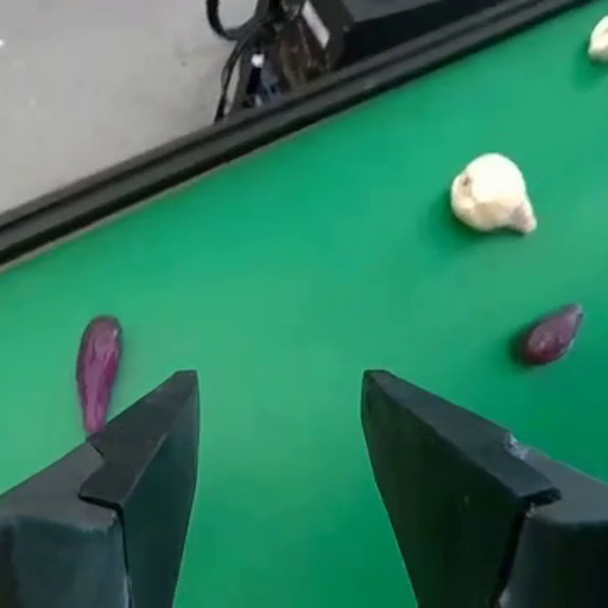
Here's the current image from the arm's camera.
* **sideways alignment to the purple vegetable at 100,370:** Left: 76 mm.
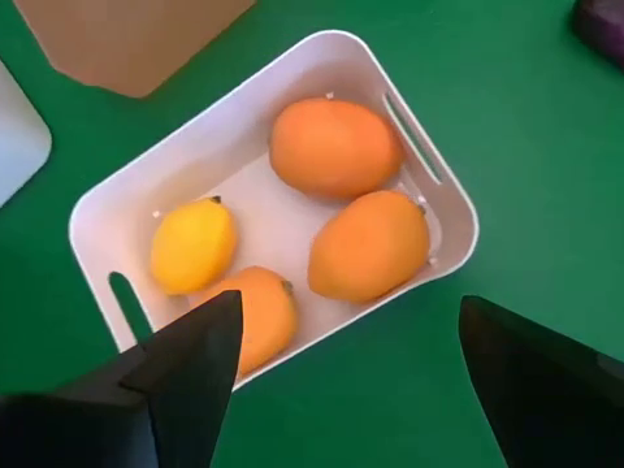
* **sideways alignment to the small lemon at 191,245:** Left: 88 mm.
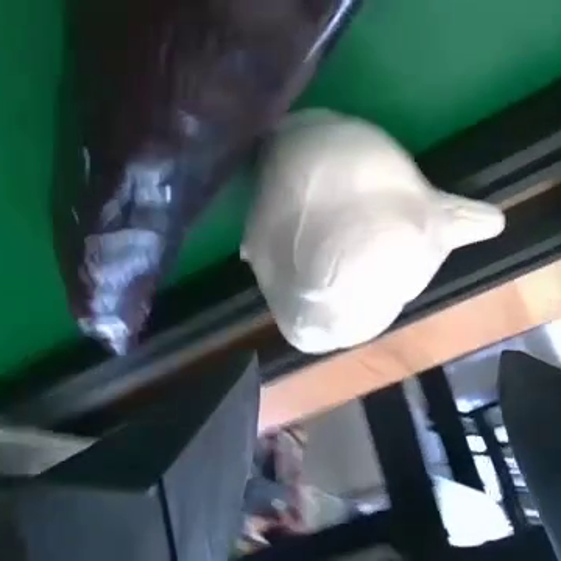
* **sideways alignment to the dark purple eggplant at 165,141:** Left: 42 mm.
